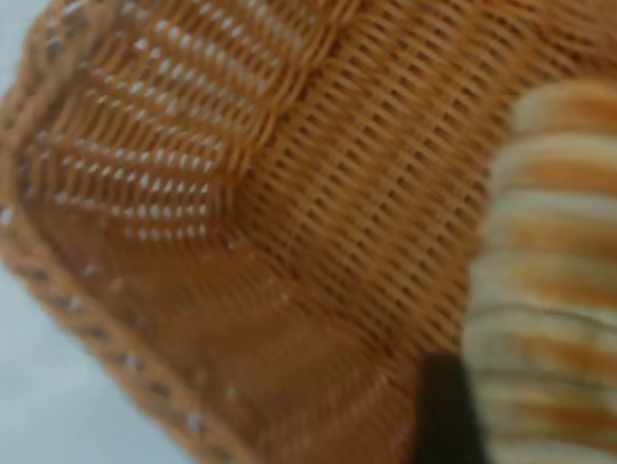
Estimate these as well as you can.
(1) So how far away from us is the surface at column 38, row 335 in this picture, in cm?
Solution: Approximately 32cm.
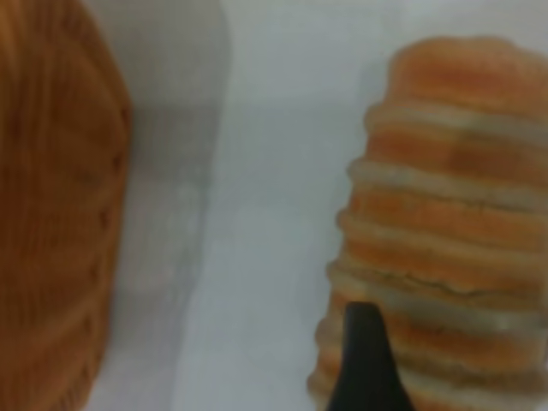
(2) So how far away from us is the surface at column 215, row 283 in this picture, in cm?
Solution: Approximately 19cm.
